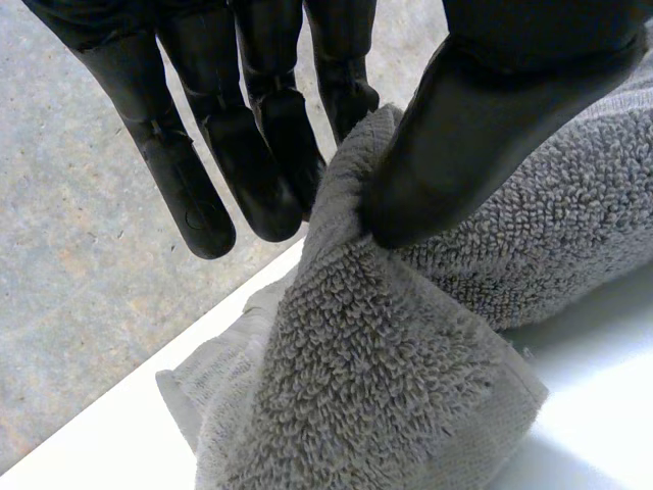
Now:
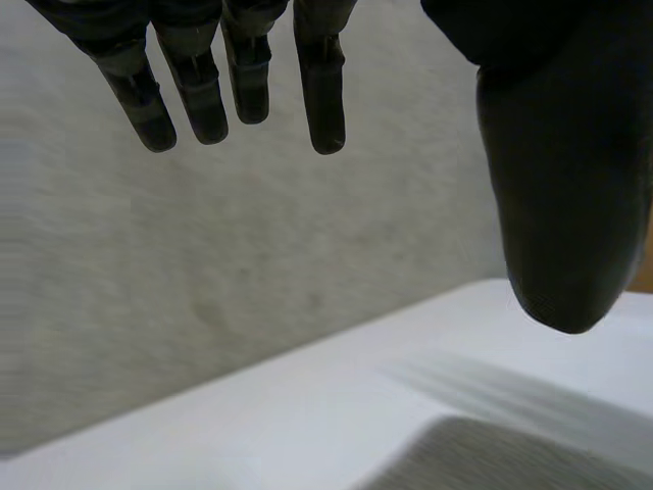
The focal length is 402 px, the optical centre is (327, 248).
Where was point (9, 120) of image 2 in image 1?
out of view
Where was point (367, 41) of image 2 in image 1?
out of view
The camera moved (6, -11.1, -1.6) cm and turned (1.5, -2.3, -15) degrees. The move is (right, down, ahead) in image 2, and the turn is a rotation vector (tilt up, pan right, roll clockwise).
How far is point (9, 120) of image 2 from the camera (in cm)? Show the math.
Match in image 1: out of view, so can't triangulate
Depth by eye: about 48.1 cm
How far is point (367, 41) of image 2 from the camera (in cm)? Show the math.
Match in image 1: out of view, so can't triangulate
Depth by eye: about 66.0 cm
